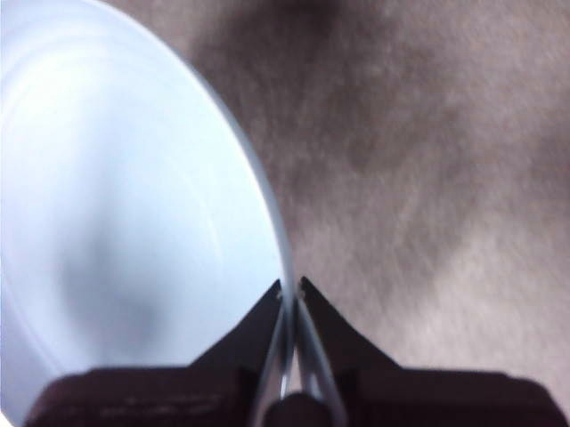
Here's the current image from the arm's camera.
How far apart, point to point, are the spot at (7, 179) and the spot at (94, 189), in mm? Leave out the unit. 47
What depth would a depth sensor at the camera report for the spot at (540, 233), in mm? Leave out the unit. 168
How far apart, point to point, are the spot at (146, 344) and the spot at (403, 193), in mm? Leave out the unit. 138
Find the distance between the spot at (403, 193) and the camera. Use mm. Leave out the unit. 195
